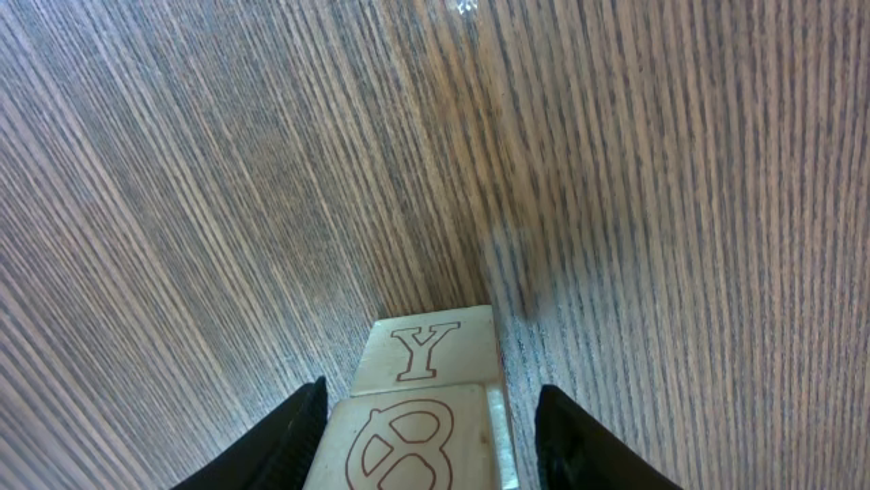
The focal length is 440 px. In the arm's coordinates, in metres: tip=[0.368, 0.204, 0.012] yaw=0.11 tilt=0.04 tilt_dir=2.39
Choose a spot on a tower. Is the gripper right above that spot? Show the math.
Tower: at (424, 410)
Going straight down, the gripper lands at: (432, 344)
Offset right in the picture: about -0.001 m
Offset up in the picture: about 0.011 m, ignoring height (the point only appears below the landing spot because of the viewpoint)
Picture right, in the arm's axes = (cos(yaw), sin(yaw)) = (cos(0.11), sin(0.11)) = (0.994, 0.110)
Picture up, in the arm's axes = (-sin(yaw), cos(yaw)) = (-0.110, 0.994)
Move = offset right * picture right + offset up * picture up = -0.001 * (0.994, 0.110) + 0.011 * (-0.110, 0.994) = (-0.002, 0.011) m
Goal = tip + move = (0.368, 0.204) + (-0.002, 0.011) = (0.366, 0.215) m
Distance to move = sqrt((-0.002)^2 + 0.011^2) = 0.011 m
Lined up (within 0.02 m)? 0.011 < 0.02, so yes
